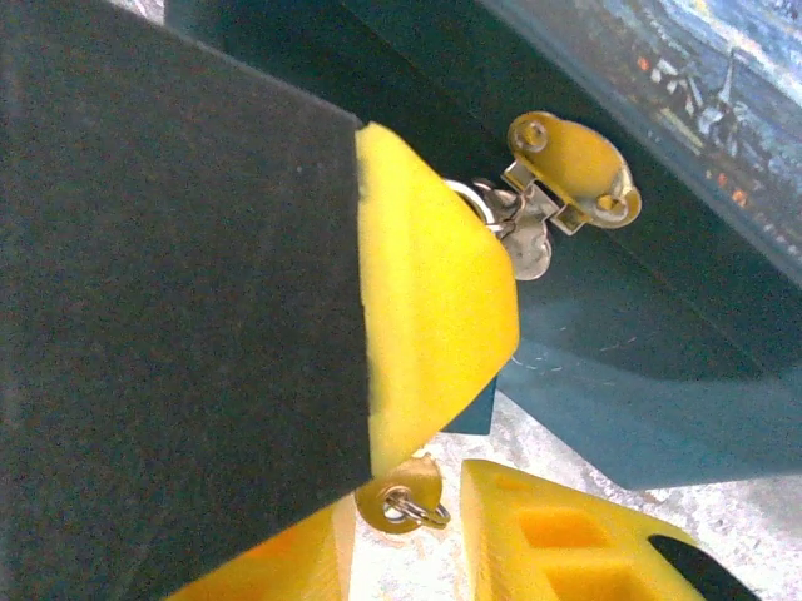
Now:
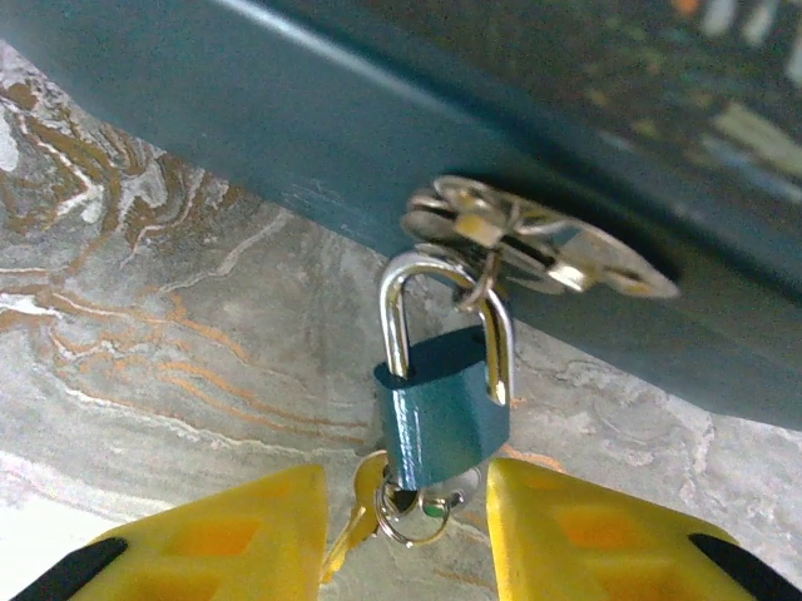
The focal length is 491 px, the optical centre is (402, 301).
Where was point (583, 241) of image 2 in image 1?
moved
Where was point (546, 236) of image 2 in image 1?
moved
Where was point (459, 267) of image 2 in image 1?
moved
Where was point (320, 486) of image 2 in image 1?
moved
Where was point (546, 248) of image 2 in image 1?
moved
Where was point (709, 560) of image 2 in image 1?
on the gripper
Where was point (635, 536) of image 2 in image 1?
on the gripper
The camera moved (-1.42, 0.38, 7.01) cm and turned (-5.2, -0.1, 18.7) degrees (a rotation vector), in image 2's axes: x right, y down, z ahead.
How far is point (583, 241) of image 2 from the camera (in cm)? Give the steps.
Match in image 1: it moved, so can't triangulate
Estimated depth ≈ 5.5 cm
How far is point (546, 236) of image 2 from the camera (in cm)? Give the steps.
Match in image 1: it moved, so can't triangulate
Estimated depth ≈ 5.8 cm
